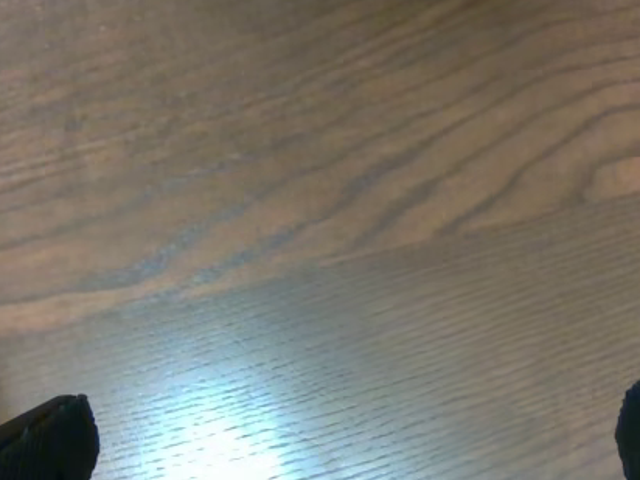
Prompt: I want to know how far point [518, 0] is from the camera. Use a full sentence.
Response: The range from the camera to point [518, 0] is 0.252 m.

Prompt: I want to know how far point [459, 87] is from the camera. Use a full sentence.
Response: The range from the camera to point [459, 87] is 0.256 m.

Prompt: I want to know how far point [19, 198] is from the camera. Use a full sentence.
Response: The range from the camera to point [19, 198] is 0.265 m.

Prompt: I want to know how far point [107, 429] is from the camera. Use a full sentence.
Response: The range from the camera to point [107, 429] is 0.272 m.

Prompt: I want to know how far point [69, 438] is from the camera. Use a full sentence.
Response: The range from the camera to point [69, 438] is 0.088 m.

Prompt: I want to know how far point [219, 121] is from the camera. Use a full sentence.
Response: The range from the camera to point [219, 121] is 0.260 m.

